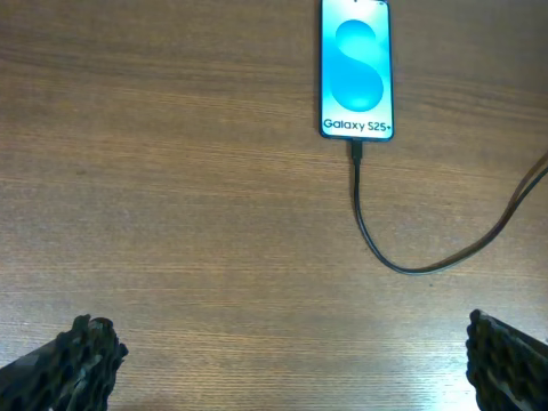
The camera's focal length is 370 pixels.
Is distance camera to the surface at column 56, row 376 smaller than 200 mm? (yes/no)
Yes
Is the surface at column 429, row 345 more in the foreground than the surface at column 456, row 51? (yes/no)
Yes
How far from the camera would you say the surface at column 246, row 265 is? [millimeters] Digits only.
338
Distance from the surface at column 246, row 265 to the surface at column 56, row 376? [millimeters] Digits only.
266
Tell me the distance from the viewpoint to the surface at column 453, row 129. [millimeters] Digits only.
383
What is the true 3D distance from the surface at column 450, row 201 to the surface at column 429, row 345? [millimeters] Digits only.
144
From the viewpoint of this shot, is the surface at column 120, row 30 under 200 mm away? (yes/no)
No
